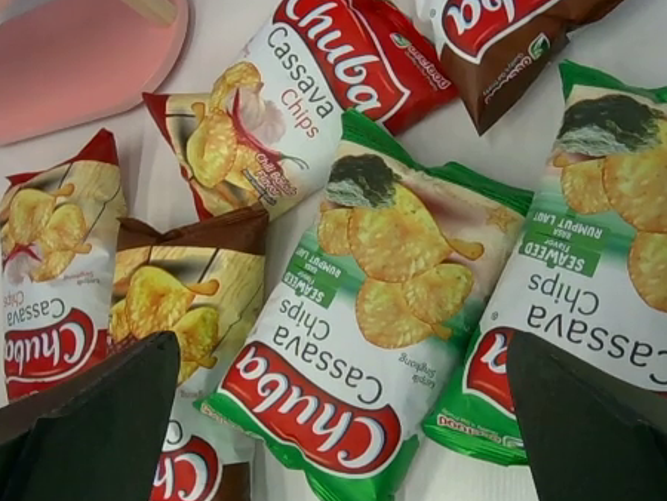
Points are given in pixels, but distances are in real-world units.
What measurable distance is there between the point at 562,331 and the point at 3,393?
0.627m

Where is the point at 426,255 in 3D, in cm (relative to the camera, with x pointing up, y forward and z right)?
(-0.4, 38.8, 6.2)

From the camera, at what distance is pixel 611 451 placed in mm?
88

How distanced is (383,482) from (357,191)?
0.200 meters

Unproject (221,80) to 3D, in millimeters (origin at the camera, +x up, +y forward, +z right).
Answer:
(145, 500, -95)

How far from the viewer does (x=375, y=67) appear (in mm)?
460

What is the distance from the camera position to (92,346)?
0.549 metres

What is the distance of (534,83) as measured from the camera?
1.478 feet

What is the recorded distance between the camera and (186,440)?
1.453 feet

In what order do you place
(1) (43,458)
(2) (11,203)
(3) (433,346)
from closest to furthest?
(1) (43,458) < (3) (433,346) < (2) (11,203)

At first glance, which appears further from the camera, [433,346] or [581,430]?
[433,346]

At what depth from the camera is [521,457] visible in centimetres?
32.0

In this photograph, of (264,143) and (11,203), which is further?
(11,203)

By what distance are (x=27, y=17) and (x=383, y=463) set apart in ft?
2.417

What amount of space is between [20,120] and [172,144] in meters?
0.331

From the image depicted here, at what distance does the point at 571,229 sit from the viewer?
34.5 cm

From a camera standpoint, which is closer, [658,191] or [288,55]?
[658,191]

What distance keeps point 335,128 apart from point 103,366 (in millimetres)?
380

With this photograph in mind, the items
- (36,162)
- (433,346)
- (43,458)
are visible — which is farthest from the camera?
(36,162)

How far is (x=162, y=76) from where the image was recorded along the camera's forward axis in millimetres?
639

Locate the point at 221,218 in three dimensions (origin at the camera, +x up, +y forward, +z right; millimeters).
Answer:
(27, 493, -94)

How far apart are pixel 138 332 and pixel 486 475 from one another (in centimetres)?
28.8

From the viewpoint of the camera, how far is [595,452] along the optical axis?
0.308 ft
